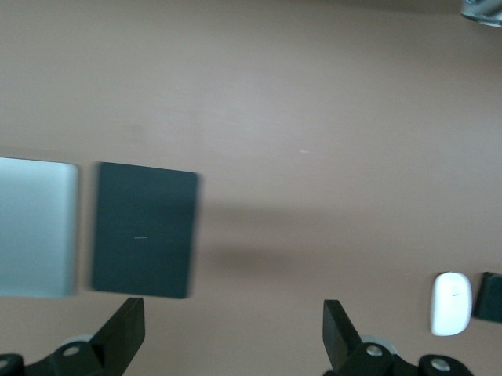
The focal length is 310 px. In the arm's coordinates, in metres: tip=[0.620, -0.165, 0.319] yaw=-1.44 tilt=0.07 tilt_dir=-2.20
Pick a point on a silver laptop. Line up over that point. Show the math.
Silver laptop: at (37, 188)
Spot straight below the gripper: (236, 203)
Gap right in the picture ≈ -0.295 m
Gap up in the picture ≈ 0.033 m
Picture right, in the arm's axes = (cos(yaw), sin(yaw)) = (cos(-1.44), sin(-1.44)) = (0.130, -0.991)
Picture up, in the arm's axes = (-sin(yaw), cos(yaw)) = (0.991, 0.130)
Move = gap right · picture right + gap up · picture up = -0.295 · (0.130, -0.991) + 0.033 · (0.991, 0.130) = (-0.006, 0.297) m
Target = tip + move = (0.620, -0.165) + (-0.006, 0.297) = (0.614, 0.132) m
Length of the move = √((-0.006)² + 0.297²) = 0.297 m
Lined up already (within 0.02 m)? 0.297 ≥ 0.02, so no
